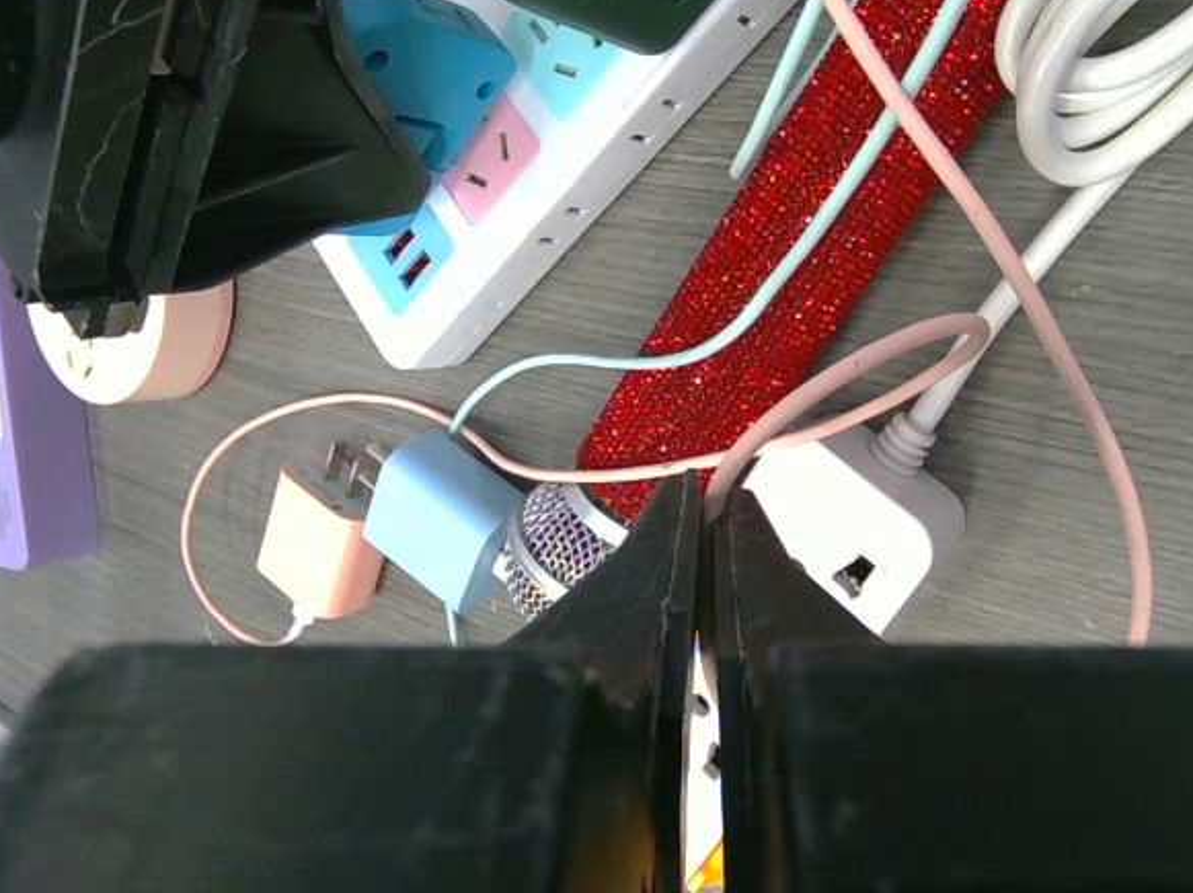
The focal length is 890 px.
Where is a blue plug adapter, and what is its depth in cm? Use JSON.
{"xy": [446, 501], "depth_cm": 27.3}
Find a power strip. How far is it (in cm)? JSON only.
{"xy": [596, 103], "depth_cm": 23.3}
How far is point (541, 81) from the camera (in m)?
0.24
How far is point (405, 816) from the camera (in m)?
0.03
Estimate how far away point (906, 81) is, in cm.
19.2
